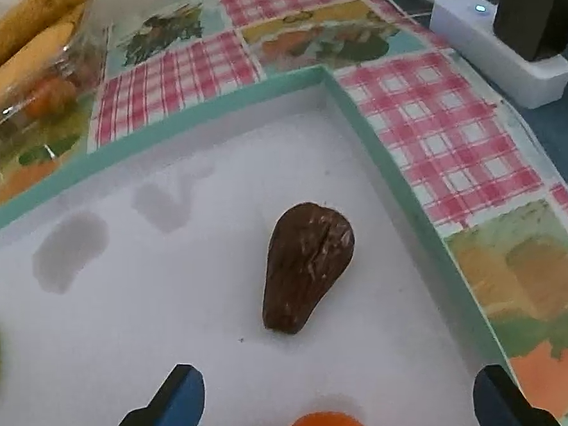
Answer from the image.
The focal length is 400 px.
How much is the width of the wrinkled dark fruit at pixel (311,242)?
About 30 mm.

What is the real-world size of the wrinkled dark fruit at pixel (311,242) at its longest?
Looks like 53 mm.

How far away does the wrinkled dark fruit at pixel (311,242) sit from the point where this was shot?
That's 157 mm.

